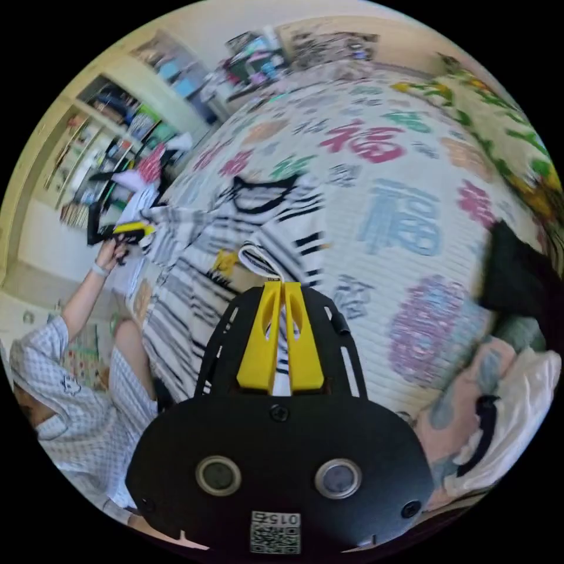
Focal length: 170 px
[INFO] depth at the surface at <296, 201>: 272mm
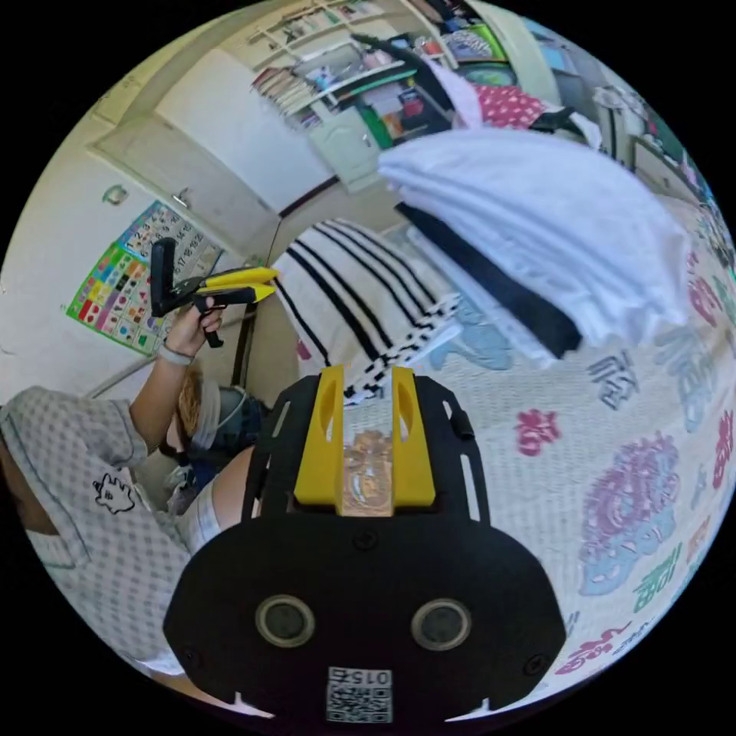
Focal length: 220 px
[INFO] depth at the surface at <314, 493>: 60mm
